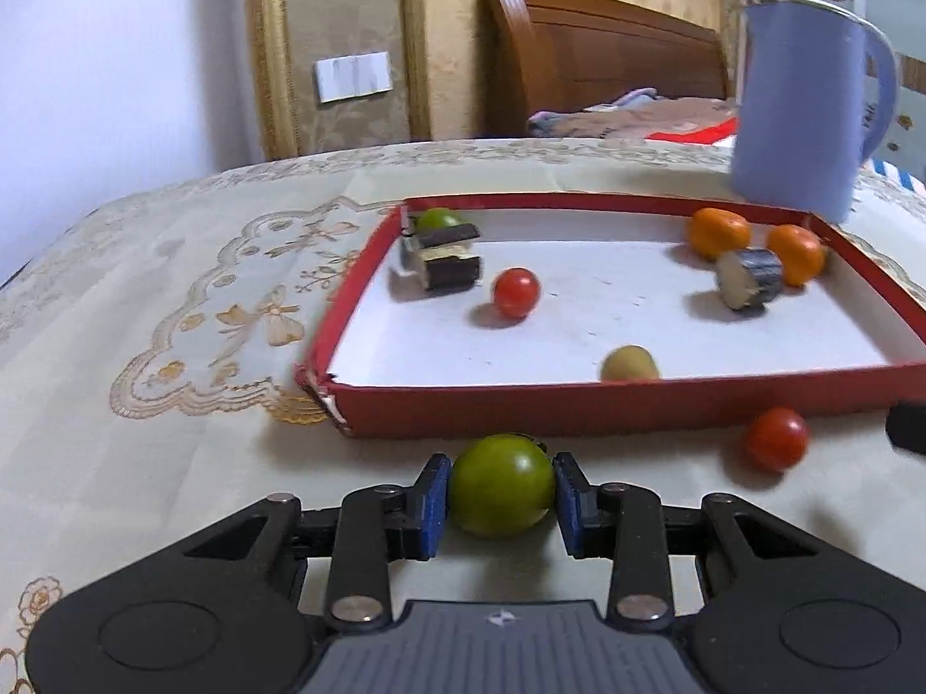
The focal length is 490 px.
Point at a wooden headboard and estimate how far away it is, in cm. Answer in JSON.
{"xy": [557, 48], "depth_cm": 118.9}
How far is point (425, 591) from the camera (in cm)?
13.6
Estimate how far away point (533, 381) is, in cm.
21.8
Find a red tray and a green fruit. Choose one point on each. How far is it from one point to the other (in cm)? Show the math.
Red tray: pixel (416, 364), depth ≈ 22.9 cm
Green fruit: pixel (503, 478), depth ≈ 13.2 cm
Offset across the image ≈ 5.0 cm
Depth offset = 22.9 − 13.2 = 9.7 cm
Total distance = √(offset across the image² + depth offset²) = √(5.0² + 9.7²) = 10.9 cm
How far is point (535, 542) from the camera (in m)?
0.151
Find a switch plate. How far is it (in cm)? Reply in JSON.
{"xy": [344, 78], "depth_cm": 84.6}
